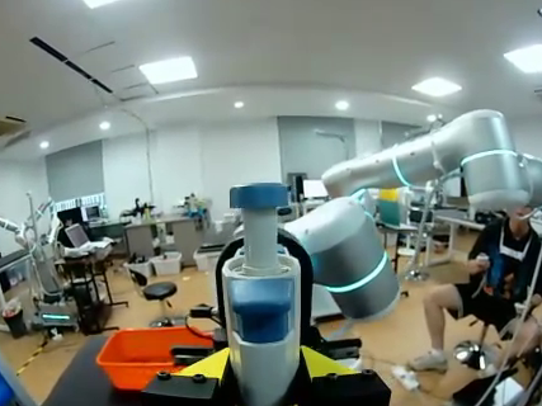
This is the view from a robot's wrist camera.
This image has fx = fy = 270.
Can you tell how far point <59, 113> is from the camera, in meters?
I'd say 2.909 m.

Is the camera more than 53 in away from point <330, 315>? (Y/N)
Y

